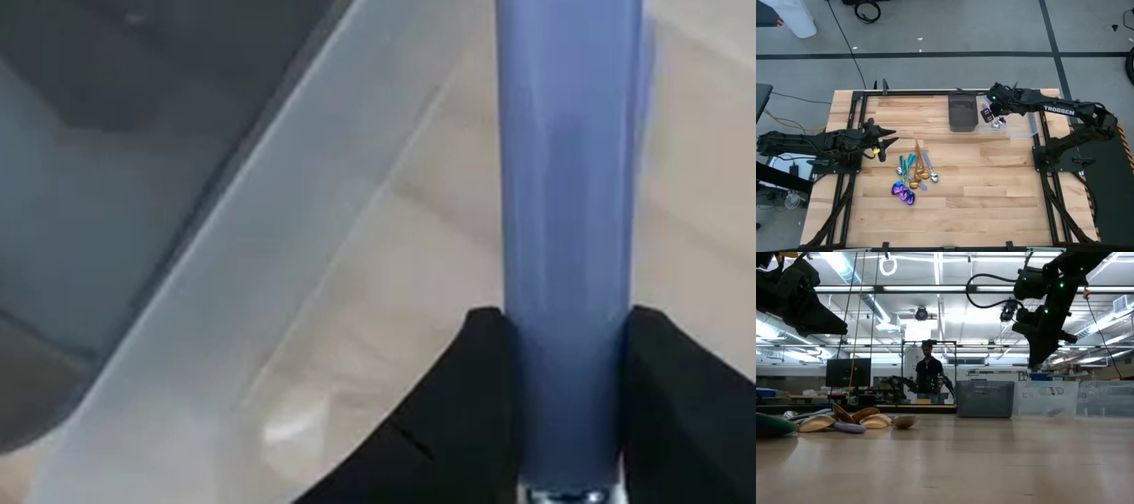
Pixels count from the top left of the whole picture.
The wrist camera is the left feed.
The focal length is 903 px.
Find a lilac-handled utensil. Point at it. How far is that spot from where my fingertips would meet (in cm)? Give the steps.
Where the fingertips would meet: pixel (583, 344), depth ~ 10.9 cm
Lilac-handled utensil: pixel (566, 104), depth ~ 9.2 cm
Ahead = object depth - fingertip depth = 9.2 - 10.9 = -1.7 cm
Right of the fingertips ~ -0.3 cm
Down from the fingertips ~ -2.7 cm
Straight-line distance = sqrt(ahead**2 + right**2 + down**2) = sqrt((-1.7)**2 + (-0.3)**2 + (-2.7)**2) = 3.2 cm
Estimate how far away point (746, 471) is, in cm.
6.8
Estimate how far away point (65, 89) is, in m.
0.243
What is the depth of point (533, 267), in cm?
9.7
